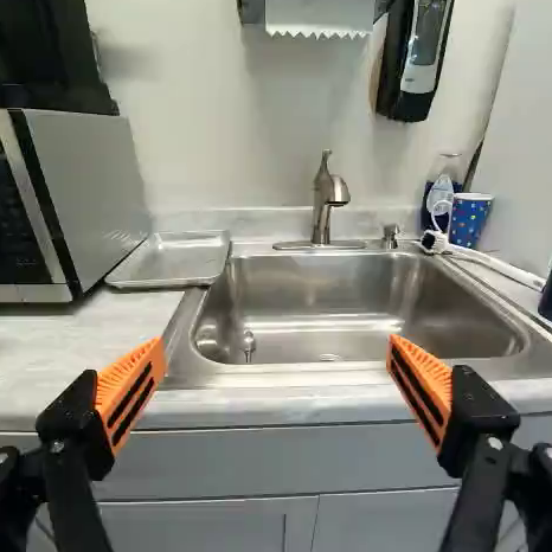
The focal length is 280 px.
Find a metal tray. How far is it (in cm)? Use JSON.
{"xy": [172, 258], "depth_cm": 71.9}
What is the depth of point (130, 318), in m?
0.49
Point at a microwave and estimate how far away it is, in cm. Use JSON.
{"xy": [34, 191], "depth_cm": 39.8}
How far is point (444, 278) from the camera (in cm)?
65.9
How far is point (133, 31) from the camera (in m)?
0.65
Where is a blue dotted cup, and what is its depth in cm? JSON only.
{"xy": [472, 207], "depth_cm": 68.5}
